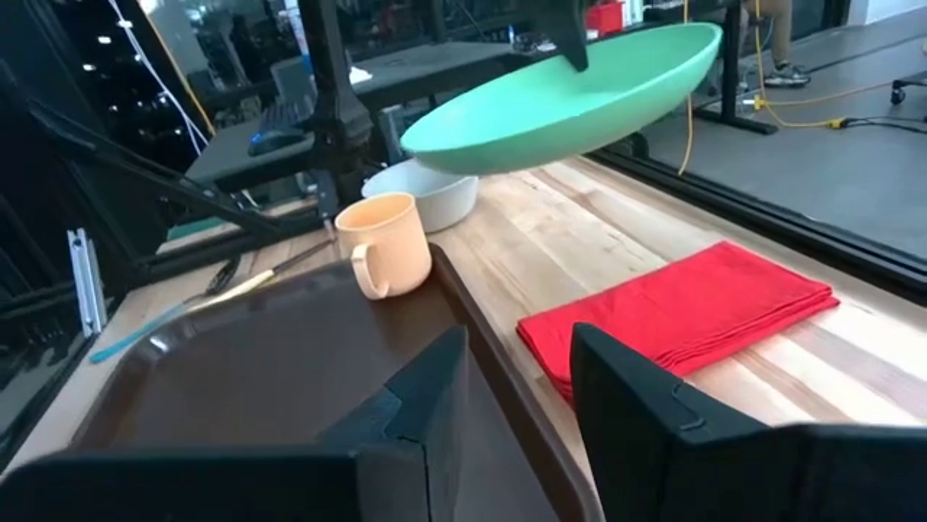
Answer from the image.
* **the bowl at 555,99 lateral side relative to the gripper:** right
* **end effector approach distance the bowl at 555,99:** 390 mm
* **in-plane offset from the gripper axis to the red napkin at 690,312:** right by 163 mm, down by 113 mm
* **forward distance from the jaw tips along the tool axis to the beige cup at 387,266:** 349 mm
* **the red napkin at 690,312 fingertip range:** 313 mm
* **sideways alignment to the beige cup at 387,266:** left by 98 mm
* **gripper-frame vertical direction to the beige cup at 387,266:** down
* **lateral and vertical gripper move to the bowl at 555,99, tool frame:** right by 69 mm, up by 44 mm
